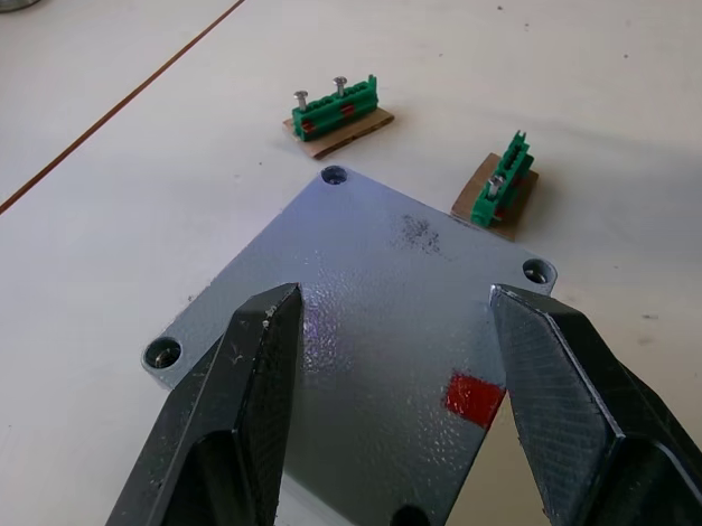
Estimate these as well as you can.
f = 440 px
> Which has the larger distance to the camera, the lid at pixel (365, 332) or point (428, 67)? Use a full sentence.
Checking the lid at pixel (365, 332) against point (428, 67), the farther from the camera turns out to be point (428, 67).
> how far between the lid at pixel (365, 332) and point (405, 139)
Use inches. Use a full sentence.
The actual distance between the lid at pixel (365, 332) and point (405, 139) is close to 5.8 inches.
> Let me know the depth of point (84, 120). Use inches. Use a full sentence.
The camera is separated from point (84, 120) by 8.9 inches.
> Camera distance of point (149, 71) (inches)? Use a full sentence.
The distance from the camera to point (149, 71) is 9.9 inches.
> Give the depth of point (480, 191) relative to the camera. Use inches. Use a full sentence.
The scene depth at point (480, 191) is 7.1 inches.
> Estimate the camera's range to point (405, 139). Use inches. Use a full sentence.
The z-distance from the camera to point (405, 139) is 8.7 inches.
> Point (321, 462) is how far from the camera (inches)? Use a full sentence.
Along the camera's viewing axis, point (321, 462) is 3.3 inches out.
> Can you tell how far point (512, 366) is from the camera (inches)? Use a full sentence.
Measured from the camera, point (512, 366) is 3.6 inches away.
